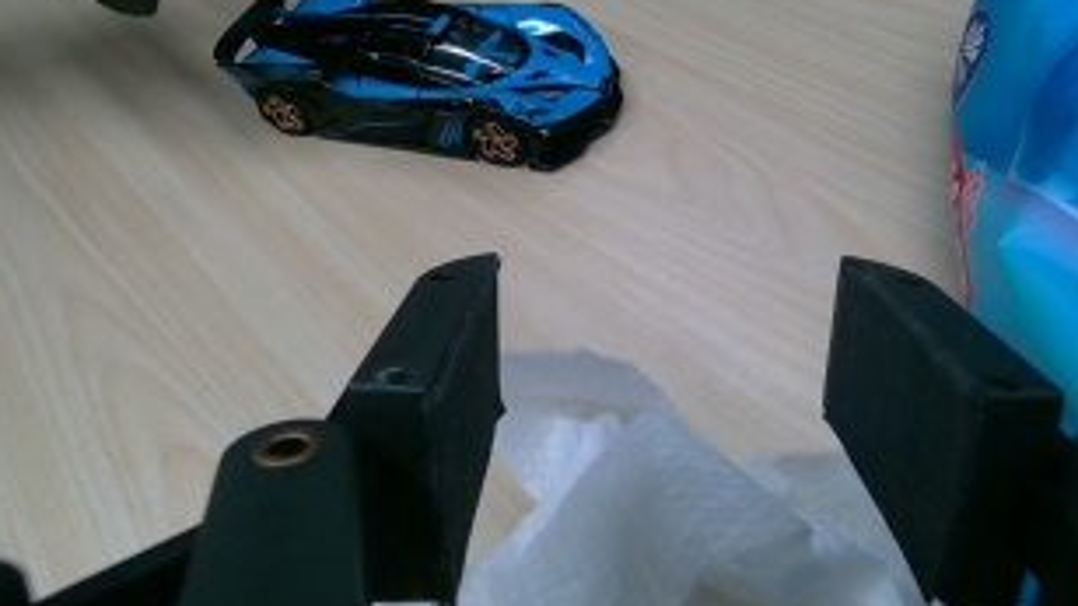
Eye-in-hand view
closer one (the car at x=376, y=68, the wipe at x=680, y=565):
the wipe
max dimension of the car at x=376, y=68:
154 mm
